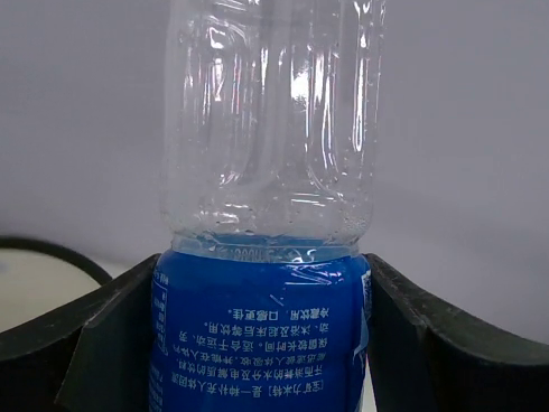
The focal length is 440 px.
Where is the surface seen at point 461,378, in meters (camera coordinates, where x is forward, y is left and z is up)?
(0.064, -0.028, -0.026)

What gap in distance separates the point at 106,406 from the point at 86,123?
0.527 metres

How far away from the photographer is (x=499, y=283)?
2.507 ft

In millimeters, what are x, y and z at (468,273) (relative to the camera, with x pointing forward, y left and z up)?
(745, -335, -117)

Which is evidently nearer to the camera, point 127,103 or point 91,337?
point 91,337

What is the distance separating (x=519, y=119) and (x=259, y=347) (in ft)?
1.896

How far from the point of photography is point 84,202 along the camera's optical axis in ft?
2.085

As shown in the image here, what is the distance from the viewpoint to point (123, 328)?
101 mm

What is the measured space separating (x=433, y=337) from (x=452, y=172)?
1.902ft

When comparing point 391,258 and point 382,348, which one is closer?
point 382,348

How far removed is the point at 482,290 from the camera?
30.50 inches

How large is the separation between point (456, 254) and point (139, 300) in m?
0.690

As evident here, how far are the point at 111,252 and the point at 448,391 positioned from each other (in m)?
0.696

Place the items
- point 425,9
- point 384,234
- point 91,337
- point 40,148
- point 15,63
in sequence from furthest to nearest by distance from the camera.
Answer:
point 384,234, point 40,148, point 15,63, point 425,9, point 91,337

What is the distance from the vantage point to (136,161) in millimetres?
595

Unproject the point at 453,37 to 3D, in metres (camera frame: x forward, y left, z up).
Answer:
(0.487, -0.200, 0.188)

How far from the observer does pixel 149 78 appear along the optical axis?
20.49 inches

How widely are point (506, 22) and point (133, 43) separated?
1.353 feet

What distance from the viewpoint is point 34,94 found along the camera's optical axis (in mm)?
531

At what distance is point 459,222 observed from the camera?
0.667 meters

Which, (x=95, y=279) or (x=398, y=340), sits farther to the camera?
(x=95, y=279)

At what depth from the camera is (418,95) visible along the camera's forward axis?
0.533 metres

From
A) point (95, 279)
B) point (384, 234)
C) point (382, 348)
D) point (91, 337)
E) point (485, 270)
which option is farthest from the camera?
point (485, 270)
